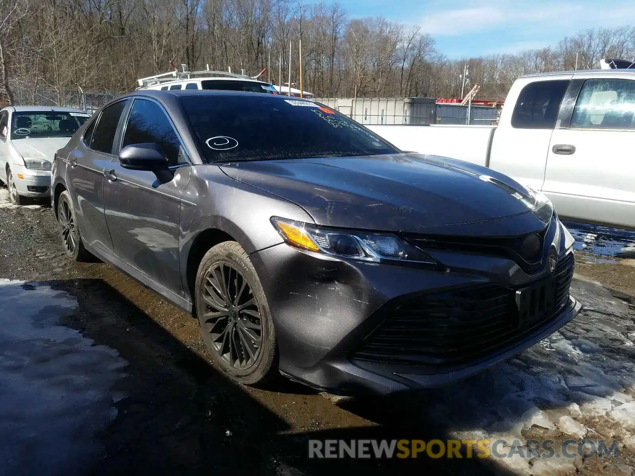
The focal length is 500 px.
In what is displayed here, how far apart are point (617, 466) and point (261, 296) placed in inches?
66.7

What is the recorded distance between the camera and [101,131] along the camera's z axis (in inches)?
168

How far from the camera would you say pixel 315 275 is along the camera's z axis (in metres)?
2.14

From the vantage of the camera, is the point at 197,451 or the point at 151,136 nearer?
the point at 197,451

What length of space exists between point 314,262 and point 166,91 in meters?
2.15

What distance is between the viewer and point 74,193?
14.8 ft

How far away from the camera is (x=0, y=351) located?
10.3 feet

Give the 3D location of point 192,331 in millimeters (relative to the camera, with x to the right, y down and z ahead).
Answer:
(-861, 647, 3473)

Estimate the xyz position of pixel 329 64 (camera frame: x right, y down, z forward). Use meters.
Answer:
(1.50, -22.29, 64.62)

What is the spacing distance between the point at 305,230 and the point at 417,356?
2.33 ft

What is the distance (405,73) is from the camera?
7006 centimetres

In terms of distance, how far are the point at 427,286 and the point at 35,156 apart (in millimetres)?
7693

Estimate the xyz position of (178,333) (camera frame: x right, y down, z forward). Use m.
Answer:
(-0.95, 0.65, 3.46)

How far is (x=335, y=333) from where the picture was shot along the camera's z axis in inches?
82.7

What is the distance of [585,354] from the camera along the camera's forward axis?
313 centimetres

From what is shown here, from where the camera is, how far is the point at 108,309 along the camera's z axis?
3848mm

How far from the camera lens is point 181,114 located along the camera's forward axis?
320 cm

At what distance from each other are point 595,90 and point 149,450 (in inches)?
203

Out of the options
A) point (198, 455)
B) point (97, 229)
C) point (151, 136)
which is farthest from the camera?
point (97, 229)

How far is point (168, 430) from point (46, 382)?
2.98 ft

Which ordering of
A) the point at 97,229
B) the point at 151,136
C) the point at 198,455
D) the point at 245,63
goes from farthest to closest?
the point at 245,63
the point at 97,229
the point at 151,136
the point at 198,455

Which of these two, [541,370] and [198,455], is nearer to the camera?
[198,455]

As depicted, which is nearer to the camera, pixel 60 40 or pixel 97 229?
pixel 97 229
